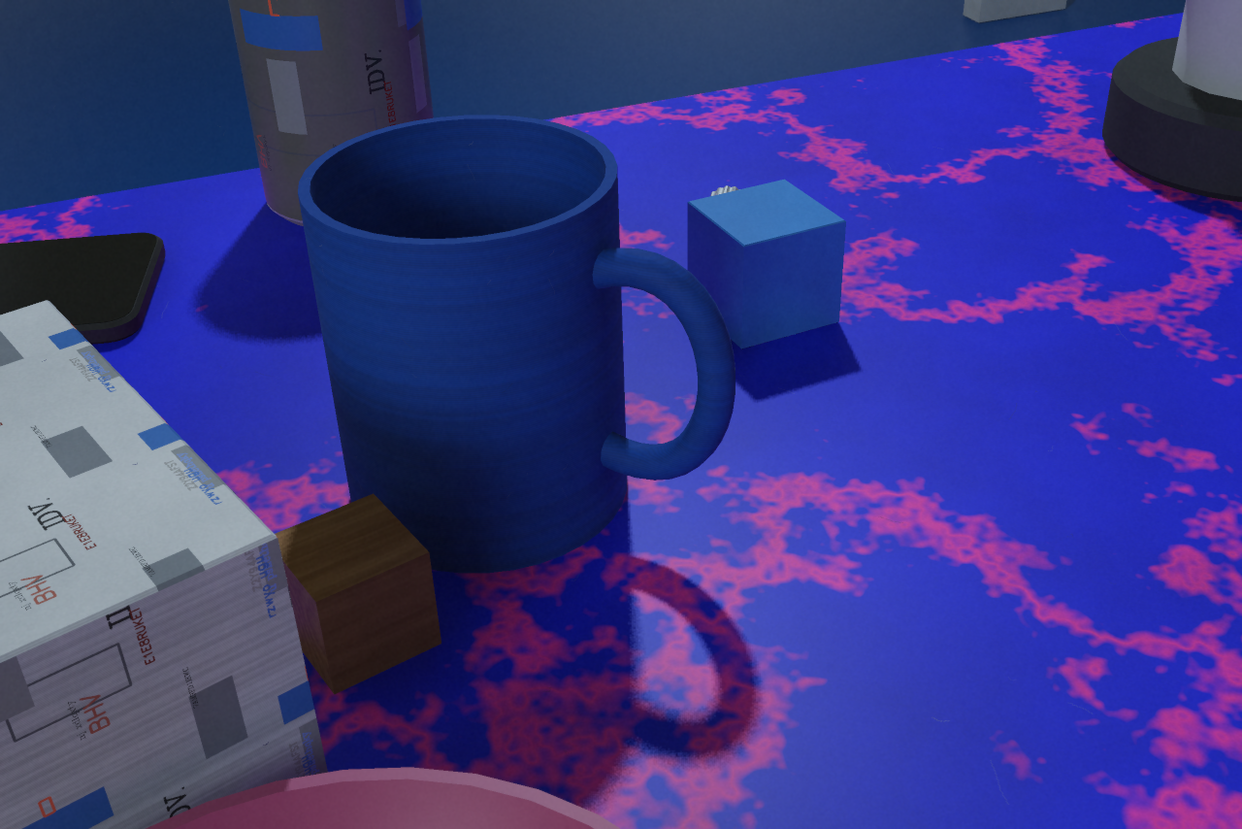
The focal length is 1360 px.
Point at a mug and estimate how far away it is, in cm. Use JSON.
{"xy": [493, 334], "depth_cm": 33.1}
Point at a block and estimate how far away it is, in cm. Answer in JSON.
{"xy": [359, 591], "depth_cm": 32.5}
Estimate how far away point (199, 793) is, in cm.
27.3
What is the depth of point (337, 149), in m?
0.37
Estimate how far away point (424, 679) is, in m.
0.34
